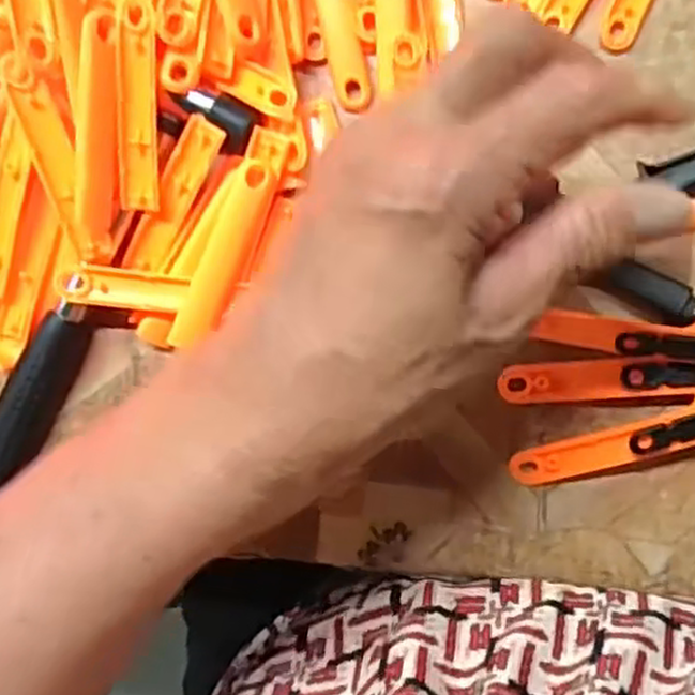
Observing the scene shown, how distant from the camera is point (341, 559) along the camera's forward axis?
1.064 feet

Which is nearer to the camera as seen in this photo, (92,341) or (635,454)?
(635,454)

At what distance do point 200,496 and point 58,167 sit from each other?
6.38 inches

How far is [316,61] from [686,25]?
14.5cm

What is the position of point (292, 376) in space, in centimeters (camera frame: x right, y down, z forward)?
(-1.2, 0.7, 21.0)

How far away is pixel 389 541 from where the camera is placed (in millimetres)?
320

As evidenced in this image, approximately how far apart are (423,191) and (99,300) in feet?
0.59

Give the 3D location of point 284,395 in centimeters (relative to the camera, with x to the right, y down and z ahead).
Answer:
(-1.5, 1.2, 21.2)

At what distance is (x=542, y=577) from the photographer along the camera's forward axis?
30.8 centimetres

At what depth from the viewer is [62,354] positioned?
340mm

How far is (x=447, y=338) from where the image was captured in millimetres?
204

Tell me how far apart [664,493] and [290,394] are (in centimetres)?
16.8

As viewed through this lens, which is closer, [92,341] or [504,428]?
[504,428]

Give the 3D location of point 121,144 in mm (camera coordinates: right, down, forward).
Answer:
(-81, -75, 322)

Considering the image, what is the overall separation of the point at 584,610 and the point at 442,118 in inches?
7.21

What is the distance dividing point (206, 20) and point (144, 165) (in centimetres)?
5.8

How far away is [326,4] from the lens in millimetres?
323

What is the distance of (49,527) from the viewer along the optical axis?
23.0 centimetres

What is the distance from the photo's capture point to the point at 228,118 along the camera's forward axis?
321 mm

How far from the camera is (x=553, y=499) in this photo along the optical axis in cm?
30.8
